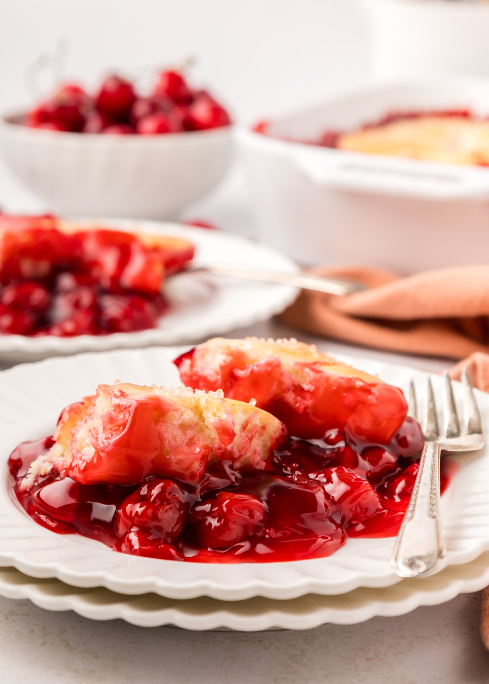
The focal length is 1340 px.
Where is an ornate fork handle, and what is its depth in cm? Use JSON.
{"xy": [422, 521], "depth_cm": 41.1}
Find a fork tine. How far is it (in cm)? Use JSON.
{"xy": [470, 407], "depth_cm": 51.0}
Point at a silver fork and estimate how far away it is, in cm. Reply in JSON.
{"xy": [425, 489], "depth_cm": 43.1}
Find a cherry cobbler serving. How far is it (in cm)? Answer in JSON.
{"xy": [228, 457], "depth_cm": 44.4}
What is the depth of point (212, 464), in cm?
44.3
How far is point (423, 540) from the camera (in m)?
0.403
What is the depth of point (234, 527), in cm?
41.7
